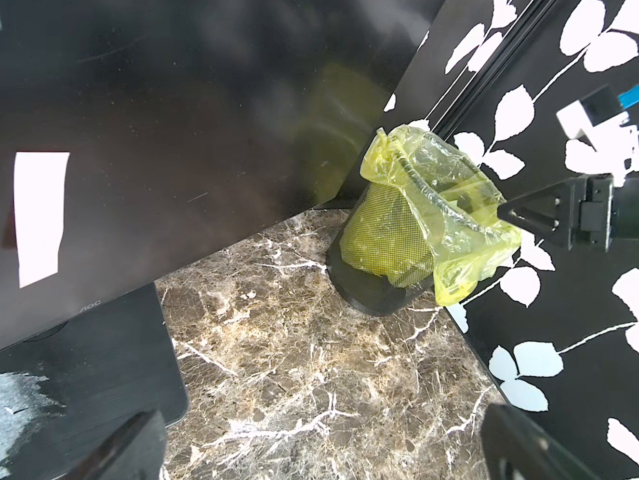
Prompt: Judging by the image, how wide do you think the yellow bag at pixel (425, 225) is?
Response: approx. 237 millimeters

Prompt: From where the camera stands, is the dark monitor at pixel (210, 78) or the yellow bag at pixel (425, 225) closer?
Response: the dark monitor

